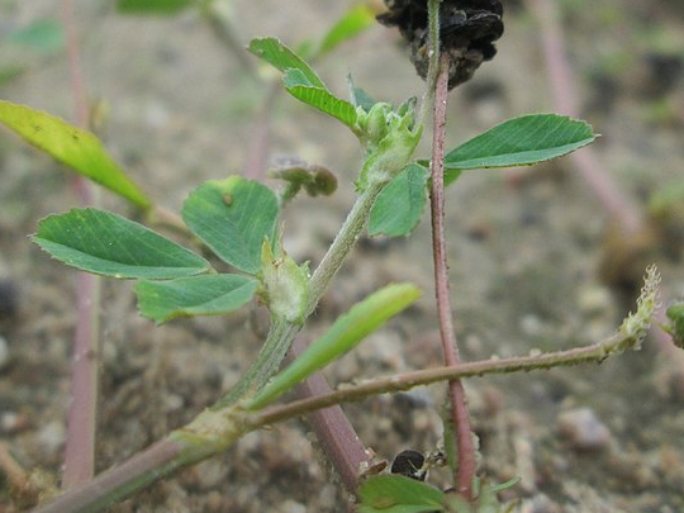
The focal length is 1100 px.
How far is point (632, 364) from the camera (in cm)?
9.0
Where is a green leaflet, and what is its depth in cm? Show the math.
Pixel: (114, 246)
Edge pixels: (37, 229), (208, 269)
Size in the image = √((208 − 37)² + (269 − 229)²) = 176 px
Actual size ≈ 1.0 cm
Depth = focal length × actual size / size in the image = 1100 × 1.0 / 176 = 6.2 cm
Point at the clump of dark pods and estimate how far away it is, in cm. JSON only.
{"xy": [455, 24], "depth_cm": 6.6}
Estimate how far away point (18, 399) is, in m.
0.079
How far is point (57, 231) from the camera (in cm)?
6.3
